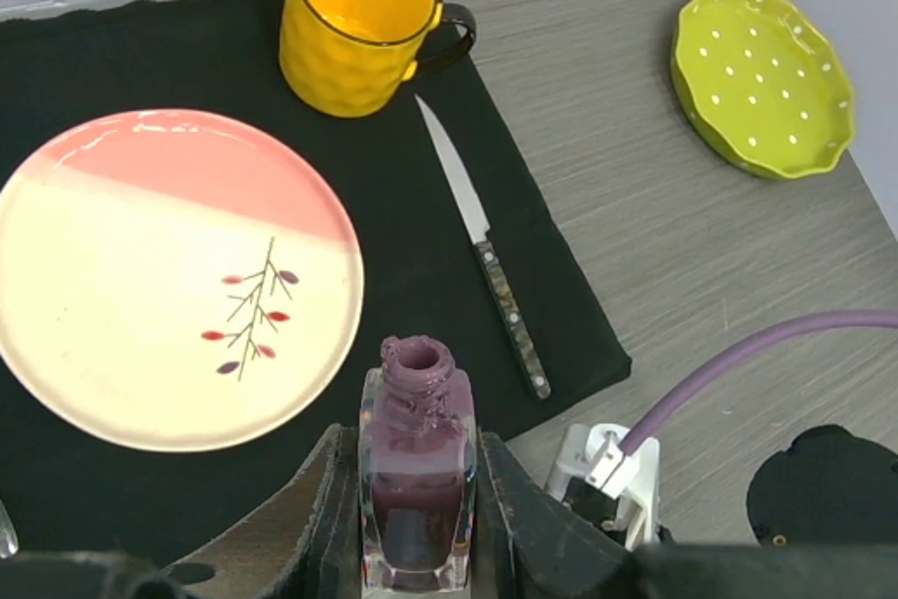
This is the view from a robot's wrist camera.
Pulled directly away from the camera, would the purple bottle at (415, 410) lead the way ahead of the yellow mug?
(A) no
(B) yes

A

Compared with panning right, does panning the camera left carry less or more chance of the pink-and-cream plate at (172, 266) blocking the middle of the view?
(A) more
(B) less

A

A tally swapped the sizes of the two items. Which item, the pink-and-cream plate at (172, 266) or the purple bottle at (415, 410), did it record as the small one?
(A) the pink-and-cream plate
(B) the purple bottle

A

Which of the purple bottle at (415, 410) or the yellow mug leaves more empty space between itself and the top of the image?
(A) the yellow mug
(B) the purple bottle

B

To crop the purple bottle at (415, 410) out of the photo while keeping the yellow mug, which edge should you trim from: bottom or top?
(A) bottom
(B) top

A

